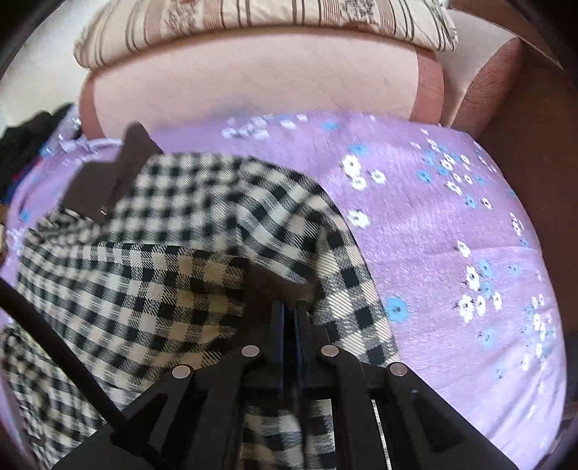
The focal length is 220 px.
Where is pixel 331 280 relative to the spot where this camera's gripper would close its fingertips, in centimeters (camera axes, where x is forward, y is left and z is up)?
(1.0, -2.8, 1.7)

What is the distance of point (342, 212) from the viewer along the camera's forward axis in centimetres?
21.4

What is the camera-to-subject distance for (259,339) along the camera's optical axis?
0.088m

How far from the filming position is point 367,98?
0.313 m

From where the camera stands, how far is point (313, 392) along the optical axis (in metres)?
0.065

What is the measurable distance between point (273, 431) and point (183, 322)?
4.07 inches

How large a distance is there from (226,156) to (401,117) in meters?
0.348

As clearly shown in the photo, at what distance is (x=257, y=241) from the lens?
0.175 metres

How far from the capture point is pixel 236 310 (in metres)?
0.155

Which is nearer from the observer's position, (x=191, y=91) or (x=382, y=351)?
(x=382, y=351)

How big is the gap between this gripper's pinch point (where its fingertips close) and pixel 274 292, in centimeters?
1.6

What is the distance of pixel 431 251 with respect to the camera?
192 millimetres

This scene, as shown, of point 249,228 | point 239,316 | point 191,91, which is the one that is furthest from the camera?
point 191,91

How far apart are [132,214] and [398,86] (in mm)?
466

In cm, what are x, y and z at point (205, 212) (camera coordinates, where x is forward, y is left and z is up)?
(20.0, 7.6, 3.5)

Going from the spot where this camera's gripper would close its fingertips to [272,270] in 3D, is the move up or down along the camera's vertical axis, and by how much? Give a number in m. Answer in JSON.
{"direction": "up", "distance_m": 0.022}

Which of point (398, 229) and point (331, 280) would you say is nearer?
point (331, 280)

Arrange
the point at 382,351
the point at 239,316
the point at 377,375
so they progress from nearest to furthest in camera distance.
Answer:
the point at 377,375 → the point at 382,351 → the point at 239,316

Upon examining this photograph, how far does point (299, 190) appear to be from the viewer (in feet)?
0.638

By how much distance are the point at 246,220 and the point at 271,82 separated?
10.65 inches

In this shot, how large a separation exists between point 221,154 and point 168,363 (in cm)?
24.6

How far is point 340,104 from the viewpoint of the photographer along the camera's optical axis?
1.063 feet

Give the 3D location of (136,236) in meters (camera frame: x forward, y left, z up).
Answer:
(0.188, 0.150, 0.012)

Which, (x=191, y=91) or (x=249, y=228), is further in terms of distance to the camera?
(x=191, y=91)

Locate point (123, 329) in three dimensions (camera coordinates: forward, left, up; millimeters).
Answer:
(143, 138, -69)

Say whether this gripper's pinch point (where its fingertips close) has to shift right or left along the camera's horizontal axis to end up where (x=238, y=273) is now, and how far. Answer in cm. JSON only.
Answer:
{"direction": "left", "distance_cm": 3.4}

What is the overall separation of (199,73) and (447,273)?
44.5 centimetres
